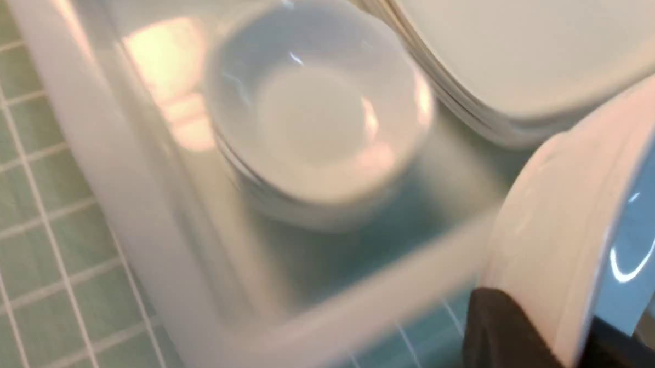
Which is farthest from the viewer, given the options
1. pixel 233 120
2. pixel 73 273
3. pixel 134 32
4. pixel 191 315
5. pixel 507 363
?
pixel 134 32

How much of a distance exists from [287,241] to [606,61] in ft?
0.903

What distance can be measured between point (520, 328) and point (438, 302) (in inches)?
5.11

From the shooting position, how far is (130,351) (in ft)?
1.086

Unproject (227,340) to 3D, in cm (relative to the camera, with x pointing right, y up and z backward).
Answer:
(-4.1, -6.5, -20.4)

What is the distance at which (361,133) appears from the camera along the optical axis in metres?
0.304

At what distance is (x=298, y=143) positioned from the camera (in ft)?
0.966

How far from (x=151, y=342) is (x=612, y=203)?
317 millimetres

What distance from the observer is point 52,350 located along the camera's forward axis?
0.326 metres

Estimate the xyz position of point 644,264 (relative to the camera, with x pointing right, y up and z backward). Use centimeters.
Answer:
(11.8, -3.0, -18.4)

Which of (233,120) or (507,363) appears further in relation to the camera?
(233,120)

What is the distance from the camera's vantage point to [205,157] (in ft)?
1.251

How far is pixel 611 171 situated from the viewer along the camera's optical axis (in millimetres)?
90

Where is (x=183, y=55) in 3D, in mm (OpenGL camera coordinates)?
(-117, 105, -410)

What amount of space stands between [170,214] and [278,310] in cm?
15.1

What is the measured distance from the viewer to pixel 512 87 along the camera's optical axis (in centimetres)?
36.3

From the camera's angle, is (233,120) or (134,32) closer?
(233,120)

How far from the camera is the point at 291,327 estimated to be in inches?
8.23

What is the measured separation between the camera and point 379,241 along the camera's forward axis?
373 mm

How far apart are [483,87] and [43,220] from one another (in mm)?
328

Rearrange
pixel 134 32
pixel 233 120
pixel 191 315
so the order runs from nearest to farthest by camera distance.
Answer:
pixel 191 315
pixel 233 120
pixel 134 32

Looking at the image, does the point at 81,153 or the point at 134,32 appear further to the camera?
the point at 134,32
